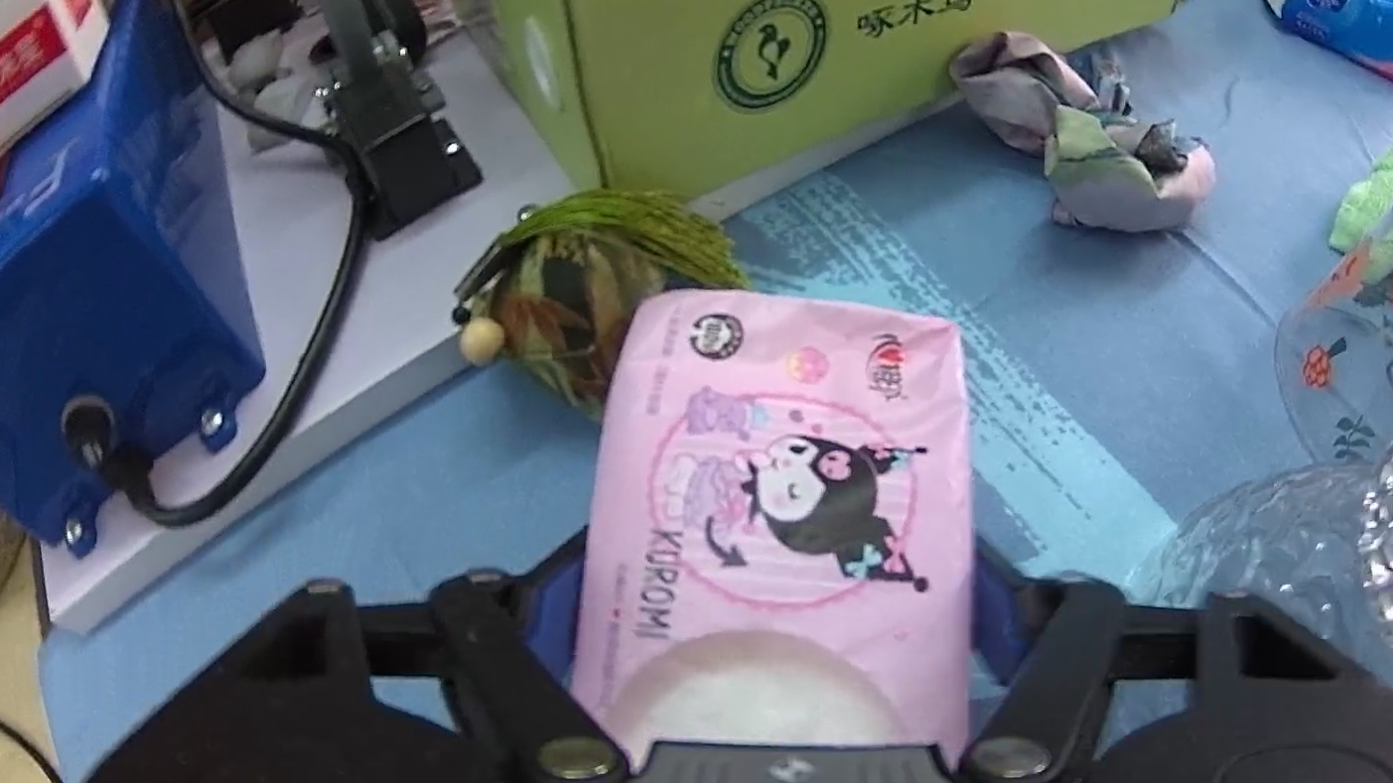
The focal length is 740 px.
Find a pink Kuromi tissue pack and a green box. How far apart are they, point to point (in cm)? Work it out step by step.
Pink Kuromi tissue pack: at (776, 587), depth ~ 11.7 cm
Green box: at (688, 40), depth ~ 15.7 cm
Gap across the image ~ 11.3 cm
Depth gap = 15.7 - 11.7 = 4.0 cm
Distance = sqrt(gap across the image**2 + depth gap**2) = sqrt(11.3**2 + 4.0**2) = 12.0 cm
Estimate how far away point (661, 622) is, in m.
0.115
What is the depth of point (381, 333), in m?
0.172
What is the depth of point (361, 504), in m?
0.160
